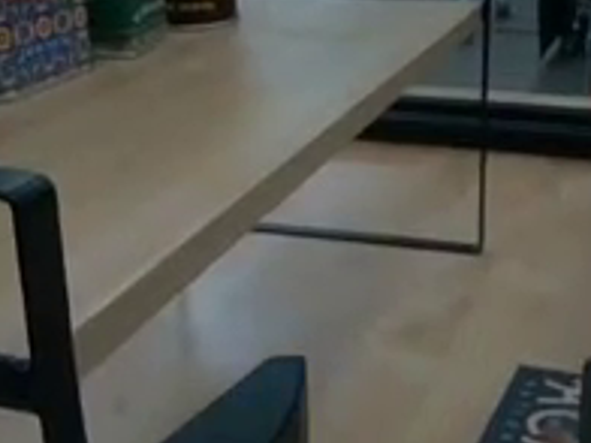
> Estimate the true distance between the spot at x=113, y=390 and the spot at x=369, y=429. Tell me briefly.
roughly 12.3 cm
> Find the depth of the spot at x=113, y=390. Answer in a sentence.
It's roughly 45.5 cm from the lens.
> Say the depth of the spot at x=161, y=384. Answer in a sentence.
It's about 45.9 cm away.
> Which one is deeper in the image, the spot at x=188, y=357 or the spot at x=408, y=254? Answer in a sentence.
The spot at x=408, y=254 is further away.
